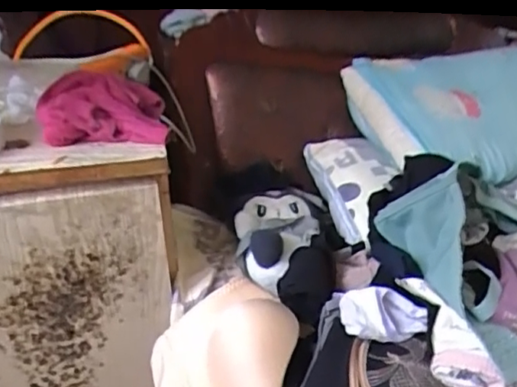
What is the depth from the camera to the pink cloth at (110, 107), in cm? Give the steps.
Opposite edges: (36, 108), (164, 106)
True size across the view ~ 16.8 cm
Size in pixels = sqrt((164 - 36)**2 + (108 - 106)**2) = 128 px
Focal length ~ 560 px
Distance from the camera = focal length * true size / size in pixels = 560 * 16.8 / 128 = 73.5 cm
